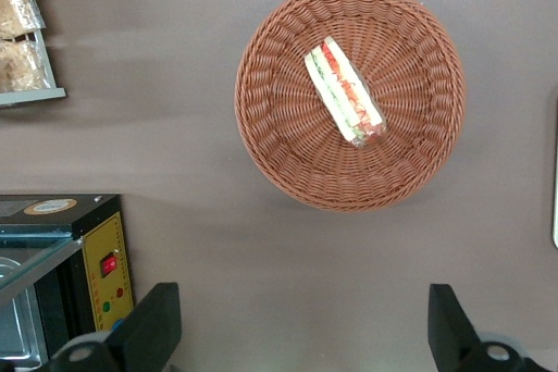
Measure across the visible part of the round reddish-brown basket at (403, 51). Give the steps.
True span: about 29.1 cm
Edges: (235, 95), (465, 95)
Span in the image = 465 - 235 = 230 px
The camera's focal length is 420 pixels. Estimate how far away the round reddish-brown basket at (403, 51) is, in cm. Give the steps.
Depth = focal length * true span / span in the image = 420 * 29.1 / 230 = 53.1 cm
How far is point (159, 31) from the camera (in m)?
0.577
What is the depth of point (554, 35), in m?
0.567
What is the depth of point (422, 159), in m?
0.569
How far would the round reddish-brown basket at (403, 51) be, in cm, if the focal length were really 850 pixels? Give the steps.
Depth = focal length * true span / span in the image = 850 * 29.1 / 230 = 107.5 cm
